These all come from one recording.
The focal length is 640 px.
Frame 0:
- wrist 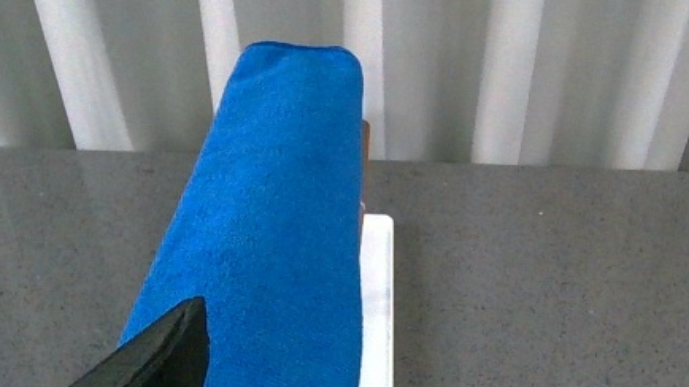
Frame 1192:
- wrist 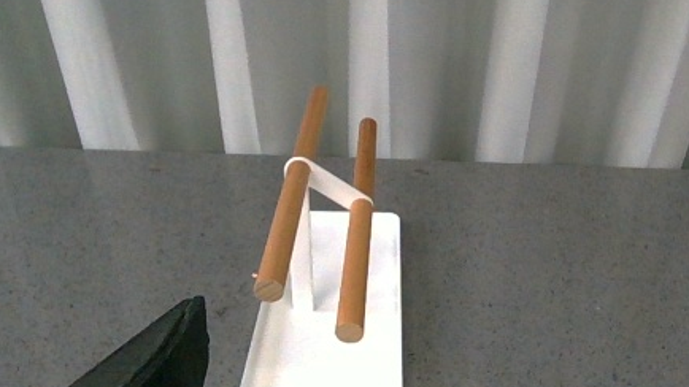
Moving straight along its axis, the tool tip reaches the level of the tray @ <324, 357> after 10.0 in.
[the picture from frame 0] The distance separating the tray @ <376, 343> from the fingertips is 14.8 in.
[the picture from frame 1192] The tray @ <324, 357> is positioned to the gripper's left.
